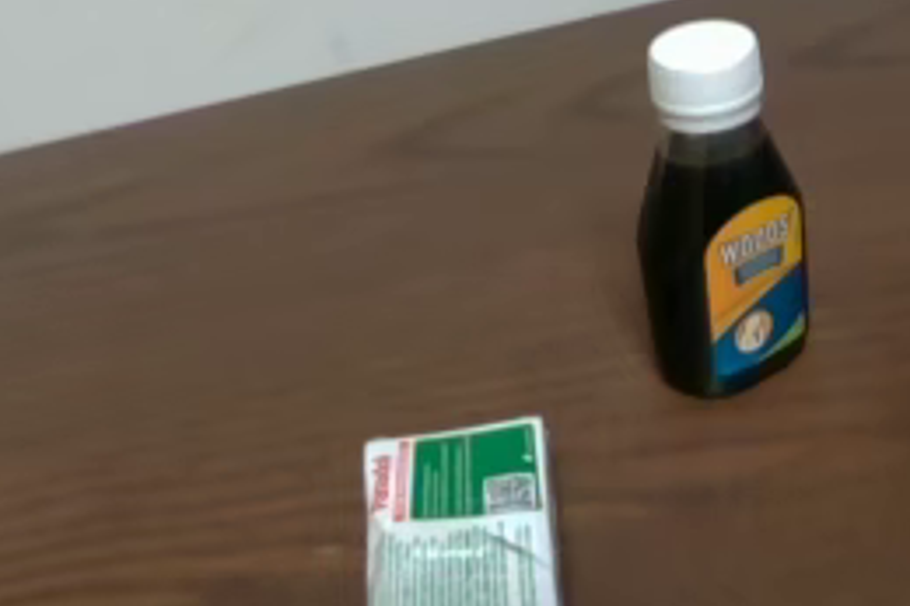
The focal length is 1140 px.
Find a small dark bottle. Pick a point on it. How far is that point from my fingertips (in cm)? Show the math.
Where the fingertips would meet: pixel (420, 605), depth ≈ 9.5 cm
Small dark bottle: pixel (722, 204), depth ≈ 31.5 cm
Forward = object depth - fingertip depth = 31.5 - 9.5 = 22.0 cm
Right of the fingertips ≈ 8.1 cm
Down from the fingertips ≈ -3.3 cm
Straight-line distance = √(forward² + right² + down²) = √(22.0² + 8.1² + (-3.3)²) = 23.7 cm
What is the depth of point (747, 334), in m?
0.335
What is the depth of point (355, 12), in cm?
60.8
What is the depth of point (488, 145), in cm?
52.1
